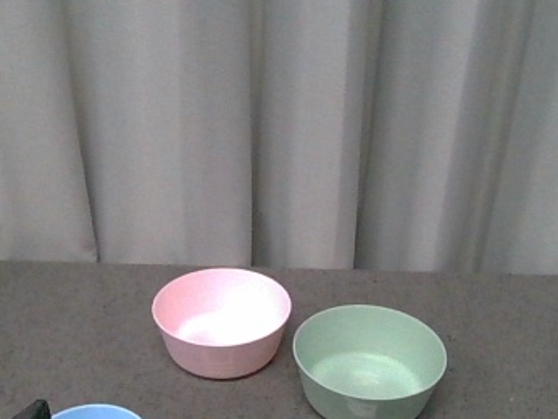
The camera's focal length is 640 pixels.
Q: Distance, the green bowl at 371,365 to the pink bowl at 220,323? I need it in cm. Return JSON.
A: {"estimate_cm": 15}
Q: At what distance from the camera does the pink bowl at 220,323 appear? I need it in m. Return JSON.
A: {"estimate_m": 0.60}
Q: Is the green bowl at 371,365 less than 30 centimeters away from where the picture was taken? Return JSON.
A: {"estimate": false}
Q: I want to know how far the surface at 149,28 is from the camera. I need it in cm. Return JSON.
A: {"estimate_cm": 59}
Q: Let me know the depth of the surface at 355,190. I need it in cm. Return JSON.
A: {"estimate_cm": 68}
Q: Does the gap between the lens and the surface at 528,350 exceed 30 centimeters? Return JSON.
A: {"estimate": true}
